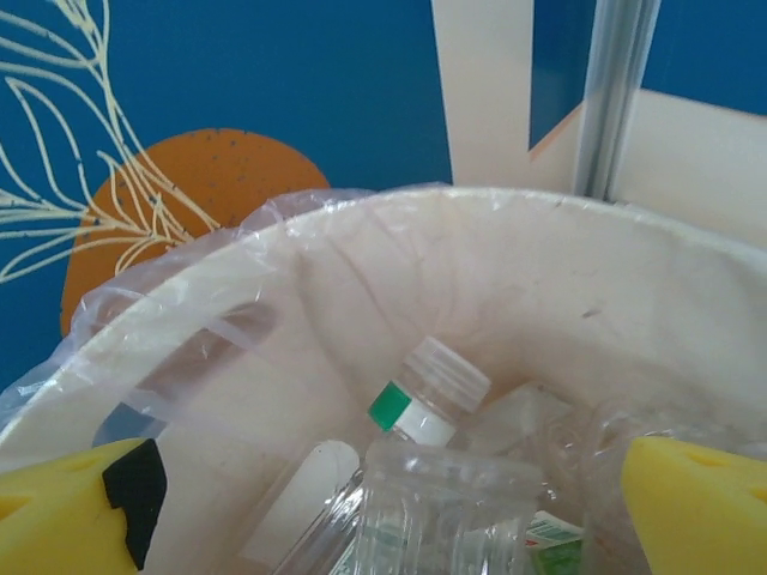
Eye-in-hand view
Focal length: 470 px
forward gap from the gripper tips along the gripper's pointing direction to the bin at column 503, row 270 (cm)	11.2
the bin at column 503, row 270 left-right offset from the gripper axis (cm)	right 4.8
